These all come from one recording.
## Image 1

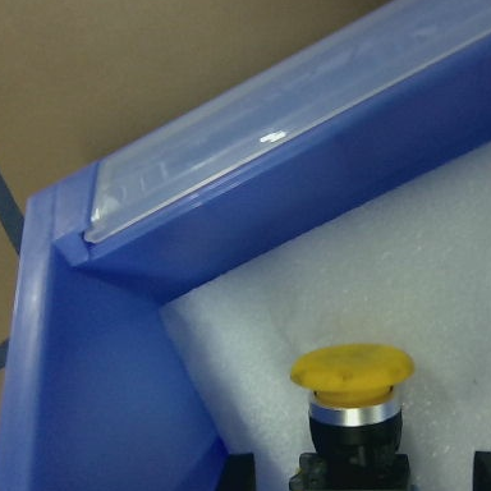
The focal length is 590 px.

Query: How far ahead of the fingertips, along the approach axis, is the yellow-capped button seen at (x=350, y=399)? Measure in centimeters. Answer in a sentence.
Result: Ignoring sideways offset, the yellow-capped button seen at (x=350, y=399) is ahead of the fingertips along the tool axis by 2.7 centimetres.
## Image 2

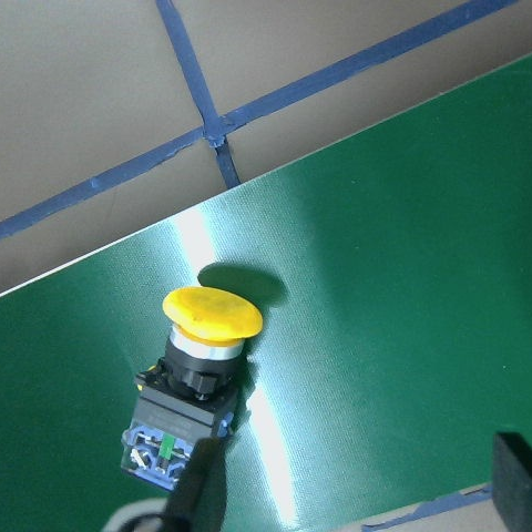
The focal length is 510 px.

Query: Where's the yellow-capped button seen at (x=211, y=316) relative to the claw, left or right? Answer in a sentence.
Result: In the photo, the yellow-capped button seen at (x=211, y=316) is found to the left of the gripper.
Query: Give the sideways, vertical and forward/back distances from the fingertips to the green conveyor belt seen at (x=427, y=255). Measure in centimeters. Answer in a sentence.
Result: In the end effector's own frame, reaching the green conveyor belt seen at (x=427, y=255) takes a move of 3.1 centimetres to the right, 5.9 centimetres up and 4.7 centimetres forward.
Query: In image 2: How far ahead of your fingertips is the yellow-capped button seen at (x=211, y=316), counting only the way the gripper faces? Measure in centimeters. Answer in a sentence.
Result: The remaining forward travel before the fingers are even with the yellow-capped button seen at (x=211, y=316) is 4.5 centimetres.
